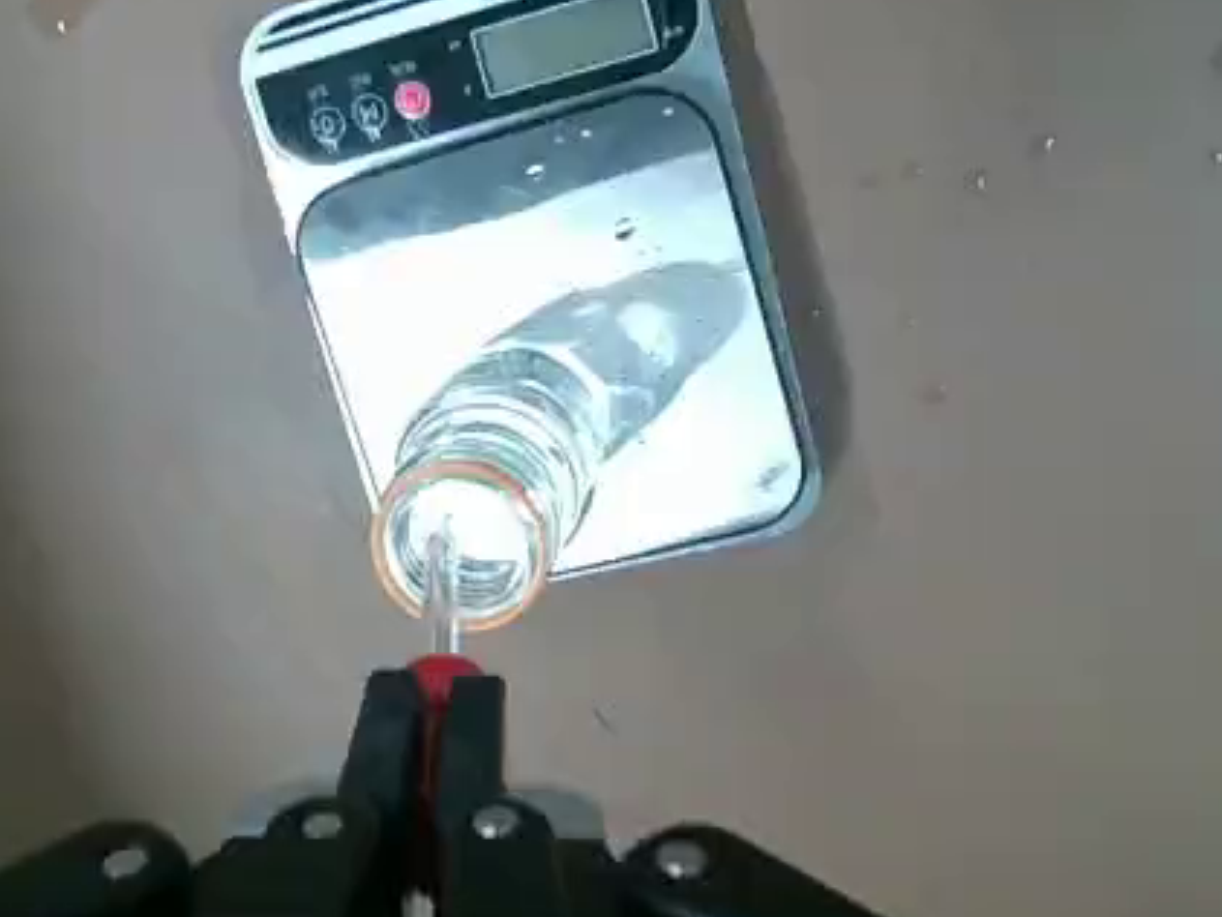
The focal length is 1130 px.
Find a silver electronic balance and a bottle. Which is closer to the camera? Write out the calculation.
Silver electronic balance: pixel (494, 126), depth ≈ 35.0 cm
Bottle: pixel (503, 457), depth ≈ 26.0 cm
Depths: 26.0 < 35.0
Closer: bottle
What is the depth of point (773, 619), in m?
0.394
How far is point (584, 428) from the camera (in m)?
0.334
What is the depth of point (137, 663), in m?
0.435
